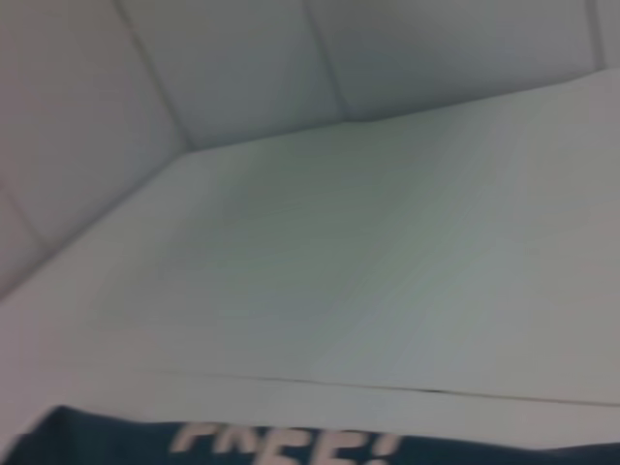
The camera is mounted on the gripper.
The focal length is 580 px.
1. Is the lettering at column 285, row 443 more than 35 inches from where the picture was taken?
No
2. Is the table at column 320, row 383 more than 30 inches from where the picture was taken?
No
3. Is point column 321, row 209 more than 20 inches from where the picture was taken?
Yes
